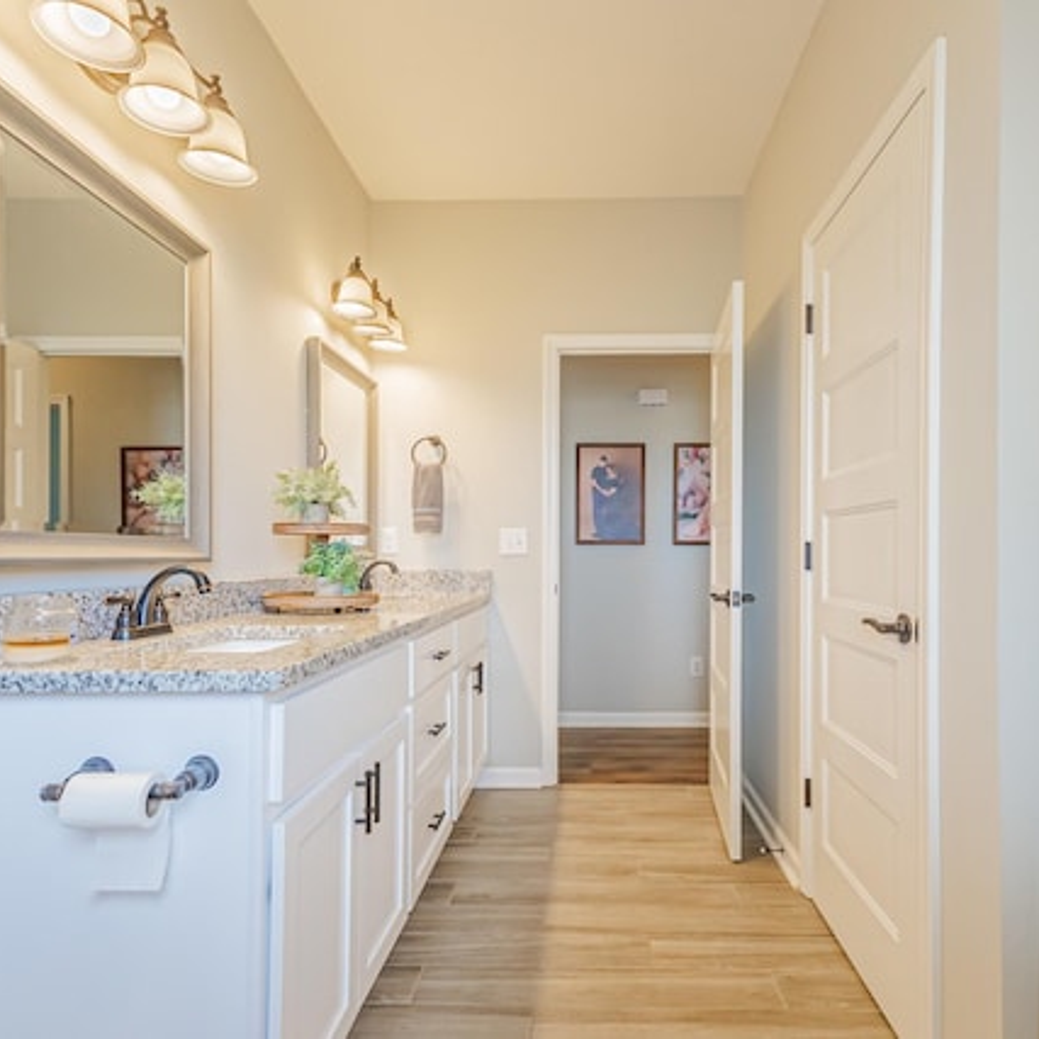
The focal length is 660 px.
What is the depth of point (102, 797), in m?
0.92
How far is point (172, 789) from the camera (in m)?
0.98
